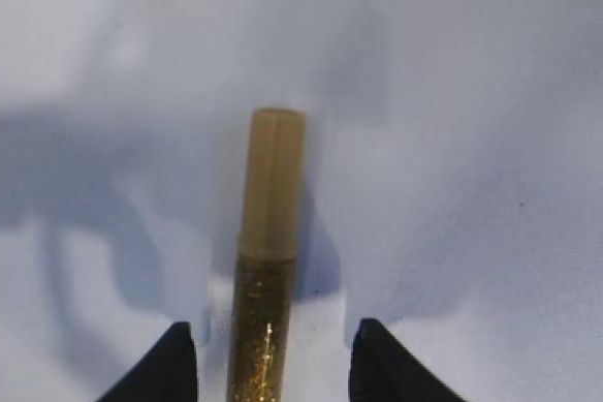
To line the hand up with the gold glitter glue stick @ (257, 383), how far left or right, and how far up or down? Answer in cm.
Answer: Left by 0.3 cm, down by 1.3 cm
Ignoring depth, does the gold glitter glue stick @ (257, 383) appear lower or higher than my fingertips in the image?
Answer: Lower
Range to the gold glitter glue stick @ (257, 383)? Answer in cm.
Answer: 12.4 cm
